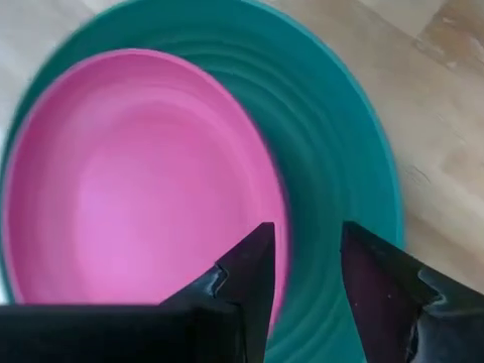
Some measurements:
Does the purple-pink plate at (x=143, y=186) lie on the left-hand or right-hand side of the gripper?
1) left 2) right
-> 1) left
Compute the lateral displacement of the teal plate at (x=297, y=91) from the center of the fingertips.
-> Left 2 millimeters
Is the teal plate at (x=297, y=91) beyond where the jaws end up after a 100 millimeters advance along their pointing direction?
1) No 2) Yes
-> 1) No
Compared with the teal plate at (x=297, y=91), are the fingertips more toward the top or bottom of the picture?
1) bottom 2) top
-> 1) bottom
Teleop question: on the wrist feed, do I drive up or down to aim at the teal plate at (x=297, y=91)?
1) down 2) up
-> 2) up
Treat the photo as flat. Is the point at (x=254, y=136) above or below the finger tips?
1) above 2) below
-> 1) above
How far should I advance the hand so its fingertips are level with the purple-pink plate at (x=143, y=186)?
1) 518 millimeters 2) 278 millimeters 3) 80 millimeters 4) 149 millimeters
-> 3) 80 millimeters
